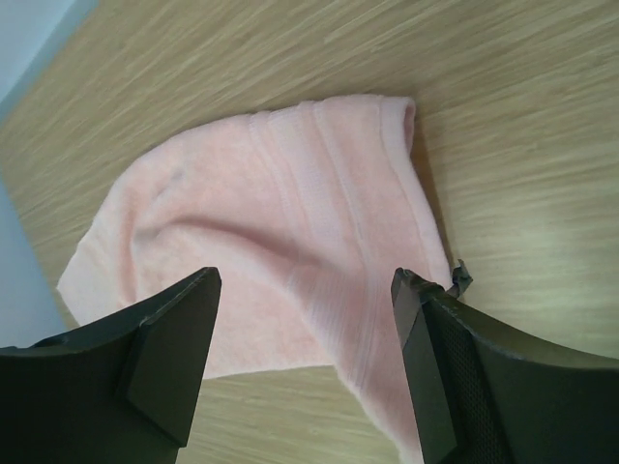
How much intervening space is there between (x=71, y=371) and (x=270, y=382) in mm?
394

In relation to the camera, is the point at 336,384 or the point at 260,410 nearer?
the point at 336,384

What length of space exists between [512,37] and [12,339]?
2.995 feet

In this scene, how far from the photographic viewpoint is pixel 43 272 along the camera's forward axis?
0.718 m

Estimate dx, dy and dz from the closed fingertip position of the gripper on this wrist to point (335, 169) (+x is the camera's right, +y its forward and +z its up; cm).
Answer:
(2.1, 13.7, 6.5)

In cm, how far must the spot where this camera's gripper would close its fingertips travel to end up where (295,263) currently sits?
18.4

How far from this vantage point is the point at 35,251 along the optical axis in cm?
71.1

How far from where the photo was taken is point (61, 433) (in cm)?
6.2

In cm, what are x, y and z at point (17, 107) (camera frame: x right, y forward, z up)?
(-45.2, 57.8, 19.1)

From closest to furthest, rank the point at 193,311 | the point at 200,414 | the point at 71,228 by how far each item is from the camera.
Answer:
1. the point at 193,311
2. the point at 200,414
3. the point at 71,228

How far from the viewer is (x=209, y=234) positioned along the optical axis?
38.8 centimetres

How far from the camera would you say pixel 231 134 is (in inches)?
13.06

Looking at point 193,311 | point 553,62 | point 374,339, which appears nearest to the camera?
point 193,311

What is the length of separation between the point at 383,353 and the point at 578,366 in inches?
9.13

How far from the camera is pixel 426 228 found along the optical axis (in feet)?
0.876

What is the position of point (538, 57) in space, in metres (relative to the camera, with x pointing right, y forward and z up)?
(0.125, 0.206, 0.096)

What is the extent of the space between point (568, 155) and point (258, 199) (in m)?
0.233

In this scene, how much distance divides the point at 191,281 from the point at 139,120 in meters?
0.355

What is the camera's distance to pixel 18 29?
1.486ft

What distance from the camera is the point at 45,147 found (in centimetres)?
56.3

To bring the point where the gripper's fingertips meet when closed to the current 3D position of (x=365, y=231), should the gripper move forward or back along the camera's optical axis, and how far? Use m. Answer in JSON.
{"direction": "forward", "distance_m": 0.144}

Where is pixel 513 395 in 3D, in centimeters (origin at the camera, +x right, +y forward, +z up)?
(3.4, 6.4, -2.8)

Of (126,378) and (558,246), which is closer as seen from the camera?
(126,378)

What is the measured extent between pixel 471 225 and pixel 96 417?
0.238 metres

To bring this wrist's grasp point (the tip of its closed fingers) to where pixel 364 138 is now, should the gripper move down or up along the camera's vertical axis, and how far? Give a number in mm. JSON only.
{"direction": "up", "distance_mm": 81}

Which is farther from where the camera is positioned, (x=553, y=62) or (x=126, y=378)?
(x=553, y=62)

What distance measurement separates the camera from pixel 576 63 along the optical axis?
0.651 ft
